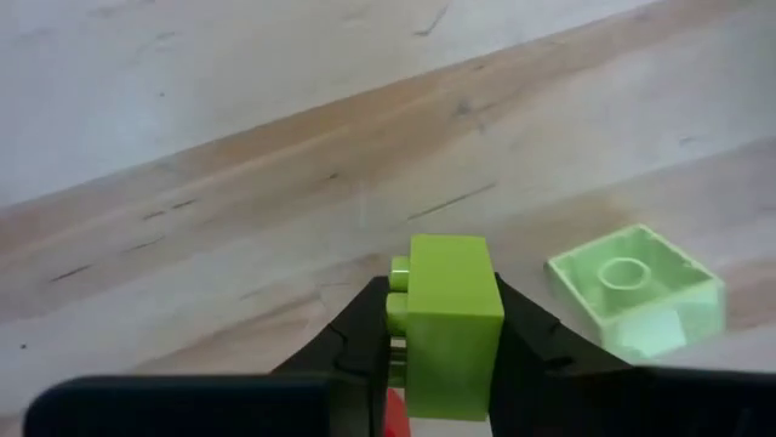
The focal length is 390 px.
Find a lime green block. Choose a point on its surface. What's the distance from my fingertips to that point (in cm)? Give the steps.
Where the fingertips would meet: at (427, 291), depth ≈ 11.0 cm
Lime green block: at (648, 296), depth ≈ 10.1 cm
Forward = object depth - fingertip depth = 10.1 - 11.0 = -0.9 cm
Right of the fingertips ≈ 5.6 cm
Down from the fingertips ≈ 0.0 cm
Total distance = √(forward² + right² + down²) = √((-0.9)² + 5.6² + 0.0²) = 5.7 cm
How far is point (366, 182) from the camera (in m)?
0.110
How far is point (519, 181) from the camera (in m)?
0.113
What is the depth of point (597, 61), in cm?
10.0
